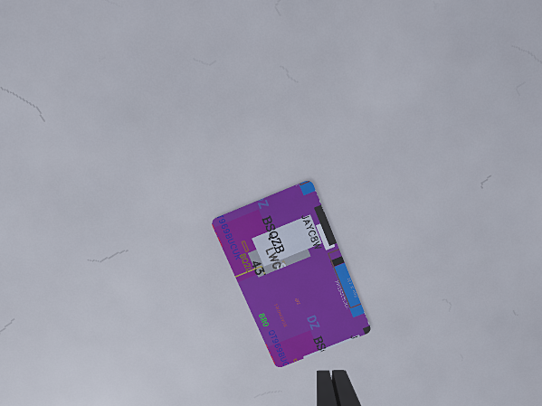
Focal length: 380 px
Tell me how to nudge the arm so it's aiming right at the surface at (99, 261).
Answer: left by 10 centimeters, up by 0 centimeters
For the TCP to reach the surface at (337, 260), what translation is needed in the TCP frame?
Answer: right by 2 centimeters, up by 0 centimeters, forward by 10 centimeters
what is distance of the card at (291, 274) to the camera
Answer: 19 centimeters
